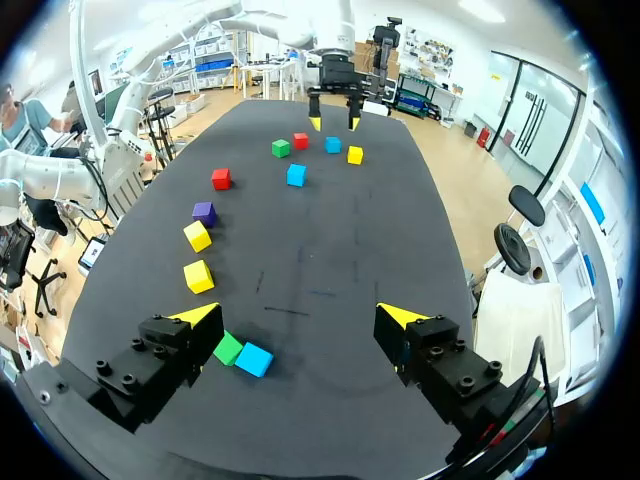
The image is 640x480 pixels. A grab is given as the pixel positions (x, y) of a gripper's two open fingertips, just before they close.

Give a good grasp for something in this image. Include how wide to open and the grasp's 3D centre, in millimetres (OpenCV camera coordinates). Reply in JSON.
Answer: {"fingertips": [[267, 151], [293, 153]], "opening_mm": 64, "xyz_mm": [-60, -189, 469]}

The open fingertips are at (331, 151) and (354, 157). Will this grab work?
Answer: No

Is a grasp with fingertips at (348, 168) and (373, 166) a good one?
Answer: No

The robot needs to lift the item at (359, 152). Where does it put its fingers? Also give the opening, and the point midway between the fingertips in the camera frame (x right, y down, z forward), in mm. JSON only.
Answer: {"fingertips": [[338, 156], [368, 160]], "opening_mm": 74, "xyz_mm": [113, -176, 473]}

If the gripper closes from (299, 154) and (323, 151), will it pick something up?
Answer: No

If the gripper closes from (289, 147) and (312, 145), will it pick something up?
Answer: Yes

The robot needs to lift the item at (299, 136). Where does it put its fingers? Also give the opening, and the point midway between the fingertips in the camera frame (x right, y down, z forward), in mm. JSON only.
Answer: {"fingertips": [[289, 144], [310, 144]], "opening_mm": 53, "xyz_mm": [-15, -221, 498]}

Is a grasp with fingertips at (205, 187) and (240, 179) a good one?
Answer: Yes

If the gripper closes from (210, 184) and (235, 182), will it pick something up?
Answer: Yes

